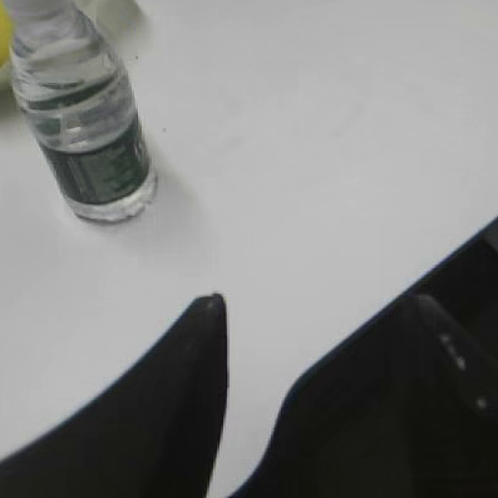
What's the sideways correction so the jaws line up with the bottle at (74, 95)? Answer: 4.5 inches left.
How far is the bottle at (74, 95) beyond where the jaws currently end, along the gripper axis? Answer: 7.9 inches.
